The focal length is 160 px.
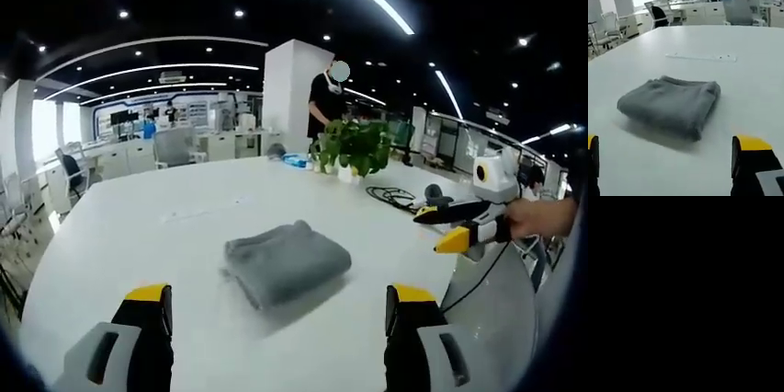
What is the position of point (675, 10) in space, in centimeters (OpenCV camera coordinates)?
(-17.8, -177.4, 284.1)

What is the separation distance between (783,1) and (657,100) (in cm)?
344.8

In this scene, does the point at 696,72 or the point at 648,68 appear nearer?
the point at 696,72

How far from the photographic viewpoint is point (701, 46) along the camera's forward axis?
0.714 metres

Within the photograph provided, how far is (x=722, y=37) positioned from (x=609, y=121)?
69.9 centimetres

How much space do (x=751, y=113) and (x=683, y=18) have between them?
3.046m

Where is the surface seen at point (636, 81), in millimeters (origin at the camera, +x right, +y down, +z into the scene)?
(-164, -54, 505)

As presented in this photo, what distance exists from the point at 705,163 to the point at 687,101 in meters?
0.128

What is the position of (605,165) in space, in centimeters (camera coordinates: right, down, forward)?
(-14.4, 13.5, 25.2)

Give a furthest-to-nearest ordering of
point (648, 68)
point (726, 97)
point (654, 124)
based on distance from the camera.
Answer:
point (648, 68), point (726, 97), point (654, 124)

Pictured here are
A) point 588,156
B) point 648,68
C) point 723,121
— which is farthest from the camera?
point 648,68

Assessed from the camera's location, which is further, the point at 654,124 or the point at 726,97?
the point at 726,97

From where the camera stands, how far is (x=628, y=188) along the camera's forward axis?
0.717 feet

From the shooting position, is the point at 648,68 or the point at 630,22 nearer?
the point at 648,68

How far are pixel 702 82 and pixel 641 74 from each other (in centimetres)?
25.1

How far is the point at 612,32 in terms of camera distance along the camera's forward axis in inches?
115.70

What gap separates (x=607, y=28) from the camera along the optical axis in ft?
9.756

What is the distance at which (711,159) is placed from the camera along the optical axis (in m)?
0.257

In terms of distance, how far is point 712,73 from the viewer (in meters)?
0.492

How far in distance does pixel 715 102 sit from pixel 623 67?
0.433m

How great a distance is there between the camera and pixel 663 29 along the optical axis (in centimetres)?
115.5

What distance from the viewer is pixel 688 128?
0.871 feet
